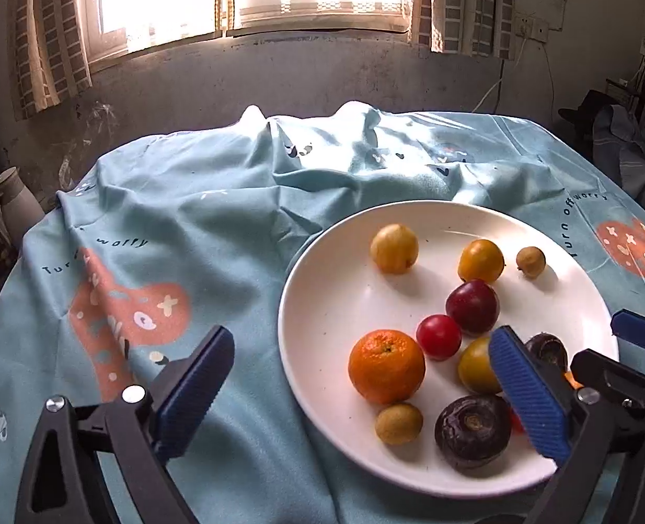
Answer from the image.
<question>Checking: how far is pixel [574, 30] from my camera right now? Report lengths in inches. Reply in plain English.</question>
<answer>Looking through the camera, pixel [574, 30] is about 27.1 inches away.</answer>
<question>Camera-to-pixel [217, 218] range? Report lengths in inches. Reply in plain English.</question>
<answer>Relative to the camera, pixel [217, 218] sits at a depth of 11.1 inches.</answer>
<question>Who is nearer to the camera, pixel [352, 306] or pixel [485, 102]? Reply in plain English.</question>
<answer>Looking at pixel [352, 306] and pixel [485, 102], the camera sits closer to pixel [352, 306].</answer>
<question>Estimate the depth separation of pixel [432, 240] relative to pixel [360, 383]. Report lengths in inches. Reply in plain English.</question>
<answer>Seen from the camera, pixel [432, 240] lies further off than pixel [360, 383] by about 4.3 inches.</answer>
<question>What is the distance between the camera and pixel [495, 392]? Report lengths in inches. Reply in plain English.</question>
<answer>From where the picture was taken, pixel [495, 392] is about 6.4 inches away.</answer>
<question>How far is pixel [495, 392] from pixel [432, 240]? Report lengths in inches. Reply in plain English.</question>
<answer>distance from pixel [495, 392] to pixel [432, 240] is roughly 6.2 inches</answer>
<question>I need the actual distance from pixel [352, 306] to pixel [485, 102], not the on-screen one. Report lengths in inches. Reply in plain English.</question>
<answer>In the real scene, pixel [352, 306] and pixel [485, 102] are separated by 40.9 inches, point to point.</answer>
